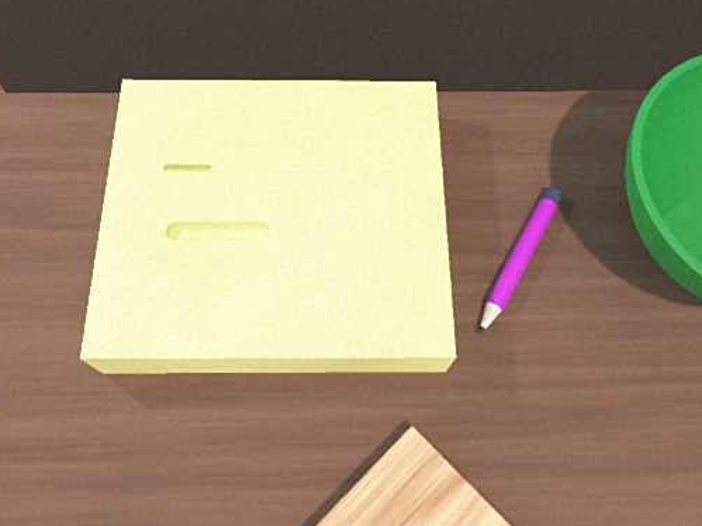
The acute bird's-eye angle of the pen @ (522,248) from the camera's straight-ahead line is 27 deg.
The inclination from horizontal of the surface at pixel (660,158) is 54 deg.
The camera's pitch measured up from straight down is 22 deg.
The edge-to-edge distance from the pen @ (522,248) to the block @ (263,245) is 0.7 inches.
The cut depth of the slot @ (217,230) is 0.2 inches.
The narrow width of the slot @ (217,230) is 0.4 inches.
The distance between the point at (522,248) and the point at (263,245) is 5.3 inches.
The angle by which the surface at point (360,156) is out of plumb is 90 deg.
